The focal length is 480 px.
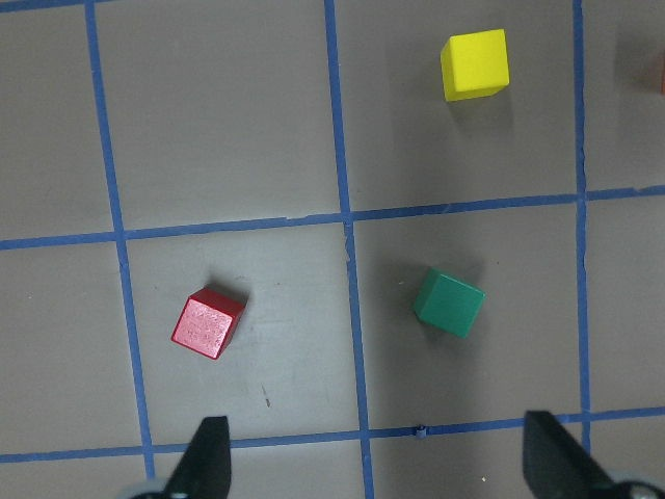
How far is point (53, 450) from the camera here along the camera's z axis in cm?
53.3

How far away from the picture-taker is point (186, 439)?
530mm

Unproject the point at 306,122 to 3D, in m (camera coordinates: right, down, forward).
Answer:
(-0.030, -0.131, 0.488)

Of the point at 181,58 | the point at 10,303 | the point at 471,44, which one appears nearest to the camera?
the point at 471,44

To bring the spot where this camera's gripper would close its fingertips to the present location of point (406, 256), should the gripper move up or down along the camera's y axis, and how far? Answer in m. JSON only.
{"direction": "up", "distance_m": 0.052}

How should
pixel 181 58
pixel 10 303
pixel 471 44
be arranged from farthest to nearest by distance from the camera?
pixel 10 303
pixel 181 58
pixel 471 44

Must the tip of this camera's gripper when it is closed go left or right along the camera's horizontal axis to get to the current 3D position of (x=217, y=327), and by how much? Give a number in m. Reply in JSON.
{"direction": "left", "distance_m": 0.125}

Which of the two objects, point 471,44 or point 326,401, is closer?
point 471,44

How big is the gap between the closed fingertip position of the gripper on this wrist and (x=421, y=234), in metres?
0.356

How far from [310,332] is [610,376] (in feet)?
1.066

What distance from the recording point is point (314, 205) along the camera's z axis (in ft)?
1.634

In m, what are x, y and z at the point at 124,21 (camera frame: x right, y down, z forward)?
(-0.210, -0.229, 0.479)

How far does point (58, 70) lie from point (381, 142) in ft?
1.099

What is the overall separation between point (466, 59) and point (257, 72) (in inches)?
7.96

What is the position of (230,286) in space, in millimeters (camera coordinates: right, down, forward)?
(-111, 37, 510)

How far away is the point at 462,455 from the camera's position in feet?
1.730

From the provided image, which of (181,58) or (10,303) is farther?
(10,303)

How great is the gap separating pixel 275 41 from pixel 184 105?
0.112m

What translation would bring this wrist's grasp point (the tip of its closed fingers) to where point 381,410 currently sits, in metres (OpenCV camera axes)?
(0.038, 0.115, 0.363)

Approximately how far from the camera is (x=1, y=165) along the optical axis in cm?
49.7

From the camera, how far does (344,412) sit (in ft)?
1.718

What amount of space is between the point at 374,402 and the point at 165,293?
253mm

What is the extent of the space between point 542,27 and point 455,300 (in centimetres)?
28.3

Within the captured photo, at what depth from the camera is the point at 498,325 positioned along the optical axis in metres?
0.510

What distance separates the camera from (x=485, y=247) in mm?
501

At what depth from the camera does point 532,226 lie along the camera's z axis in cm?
49.7

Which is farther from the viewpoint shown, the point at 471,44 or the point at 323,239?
the point at 323,239
